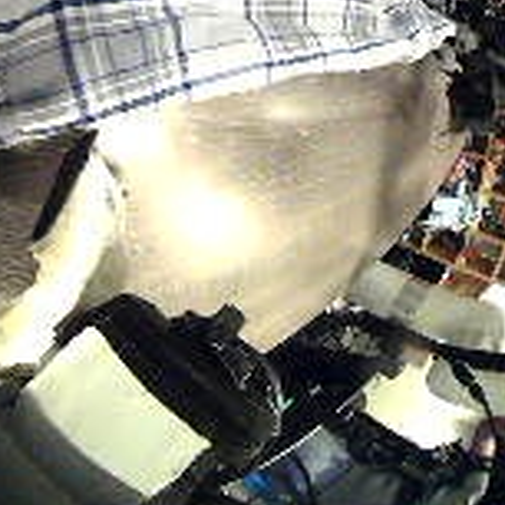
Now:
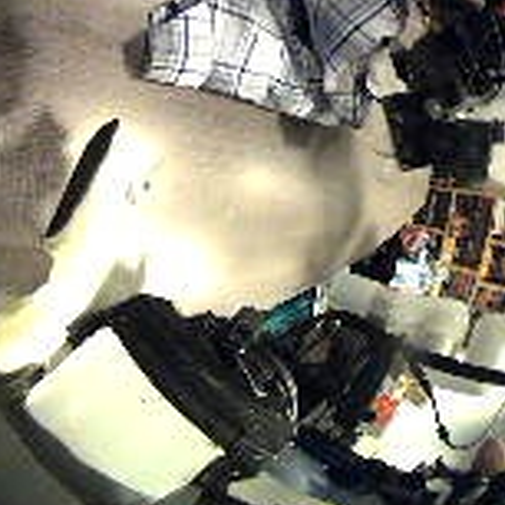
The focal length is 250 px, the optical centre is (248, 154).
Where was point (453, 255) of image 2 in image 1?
[495, 183]
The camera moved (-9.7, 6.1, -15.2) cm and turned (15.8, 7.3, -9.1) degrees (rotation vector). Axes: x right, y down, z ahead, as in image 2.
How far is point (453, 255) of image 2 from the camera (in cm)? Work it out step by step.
In image 1: (495, 183)
Lens distortion: too large to triangulate
Depth by eye ≈ 175.1 cm
